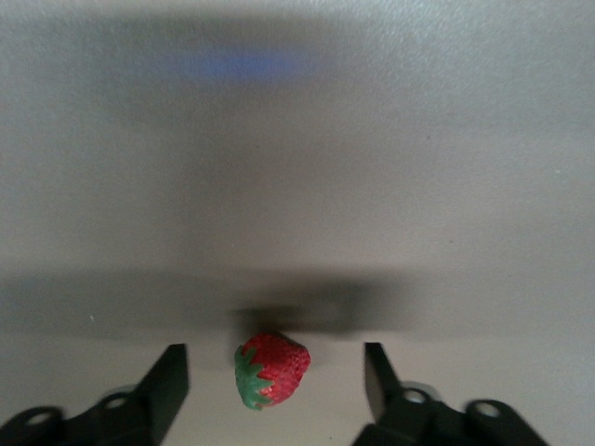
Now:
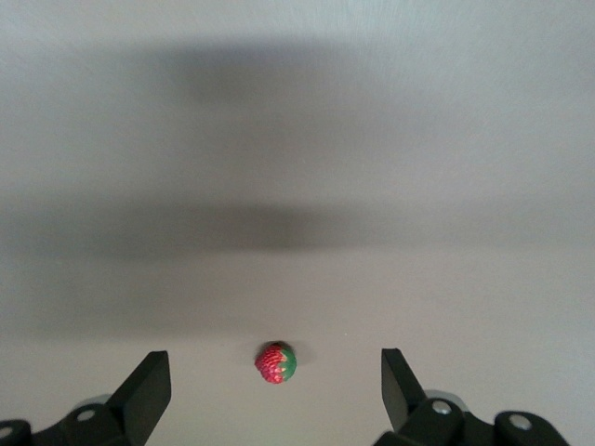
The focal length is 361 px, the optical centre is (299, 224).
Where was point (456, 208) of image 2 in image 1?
out of view
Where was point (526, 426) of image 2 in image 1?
on the gripper
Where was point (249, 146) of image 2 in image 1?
[470, 148]
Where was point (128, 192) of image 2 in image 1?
[233, 217]
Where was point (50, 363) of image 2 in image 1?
out of view
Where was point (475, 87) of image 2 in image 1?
out of view
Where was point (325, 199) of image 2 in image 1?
[567, 243]
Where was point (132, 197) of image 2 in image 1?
[238, 225]
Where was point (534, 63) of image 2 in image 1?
out of view
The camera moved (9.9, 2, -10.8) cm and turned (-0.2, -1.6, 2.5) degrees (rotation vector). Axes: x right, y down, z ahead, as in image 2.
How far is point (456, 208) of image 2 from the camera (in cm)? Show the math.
Match in image 1: out of view, so can't triangulate
Depth by eye ≈ 25.6 cm
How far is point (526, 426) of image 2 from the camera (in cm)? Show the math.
Match in image 1: it moves with the camera, so can't triangulate
Depth by eye ≈ 9.2 cm
